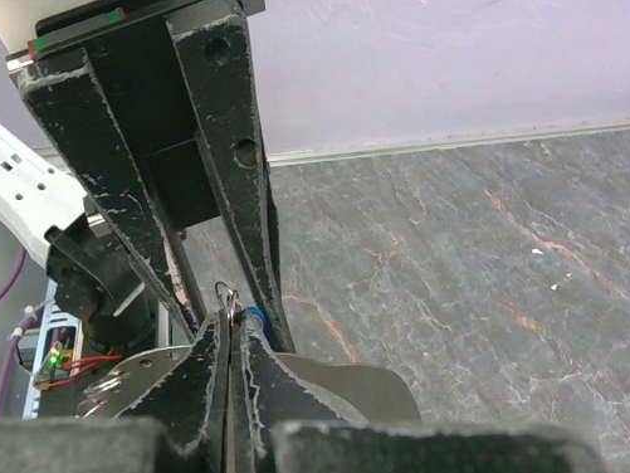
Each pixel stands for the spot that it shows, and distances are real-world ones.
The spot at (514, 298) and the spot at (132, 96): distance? 47.5 cm
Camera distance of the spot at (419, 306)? 54.2 cm
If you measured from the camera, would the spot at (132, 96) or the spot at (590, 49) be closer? the spot at (132, 96)
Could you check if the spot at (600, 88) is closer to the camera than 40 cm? nope
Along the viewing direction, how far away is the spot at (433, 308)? 53.9 cm
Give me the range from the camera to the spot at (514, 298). 55.2 cm
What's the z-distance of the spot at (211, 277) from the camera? 55.8 cm
